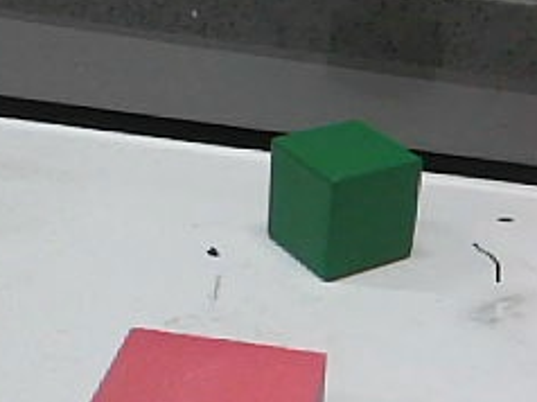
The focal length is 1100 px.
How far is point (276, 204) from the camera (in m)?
0.484
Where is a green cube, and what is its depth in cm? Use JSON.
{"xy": [341, 181], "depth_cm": 45.0}
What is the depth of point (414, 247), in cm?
50.7
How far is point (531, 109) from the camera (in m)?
0.560
